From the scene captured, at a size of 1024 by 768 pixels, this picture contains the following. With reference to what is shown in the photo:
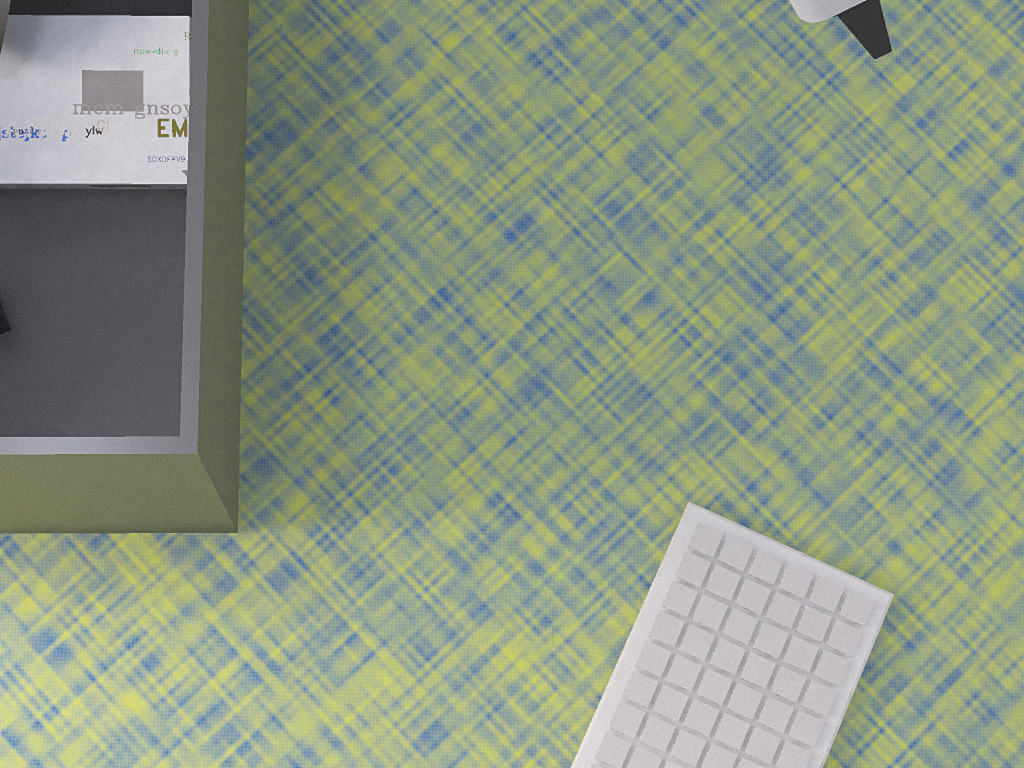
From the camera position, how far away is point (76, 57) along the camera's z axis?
1.225 metres

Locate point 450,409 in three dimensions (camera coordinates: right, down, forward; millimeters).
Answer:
(-37, 15, 1268)

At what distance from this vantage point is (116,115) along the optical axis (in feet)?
4.027

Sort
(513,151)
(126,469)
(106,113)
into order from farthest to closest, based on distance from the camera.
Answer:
(513,151)
(106,113)
(126,469)

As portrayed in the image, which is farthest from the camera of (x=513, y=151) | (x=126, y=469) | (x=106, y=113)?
(x=513, y=151)

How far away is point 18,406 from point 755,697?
18.17 inches

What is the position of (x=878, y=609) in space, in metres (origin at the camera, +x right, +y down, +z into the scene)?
(0.212, 0.130, 1.234)

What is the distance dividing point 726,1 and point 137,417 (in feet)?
1.466

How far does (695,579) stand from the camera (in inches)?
48.47

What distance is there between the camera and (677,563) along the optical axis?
123.6 centimetres

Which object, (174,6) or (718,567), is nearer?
(718,567)

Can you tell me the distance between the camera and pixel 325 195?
4.256ft

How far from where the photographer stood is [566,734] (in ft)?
4.016

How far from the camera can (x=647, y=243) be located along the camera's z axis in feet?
4.256

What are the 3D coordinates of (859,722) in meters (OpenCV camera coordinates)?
(0.200, 0.195, 1.232)

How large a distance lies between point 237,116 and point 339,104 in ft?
0.282

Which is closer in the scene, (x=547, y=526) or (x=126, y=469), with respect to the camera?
(x=126, y=469)

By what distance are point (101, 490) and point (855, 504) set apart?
1.452ft

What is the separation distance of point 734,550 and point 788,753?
0.391 ft

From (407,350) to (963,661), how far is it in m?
0.374

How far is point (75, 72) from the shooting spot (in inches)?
48.25

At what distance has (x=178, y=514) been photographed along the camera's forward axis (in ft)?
3.894
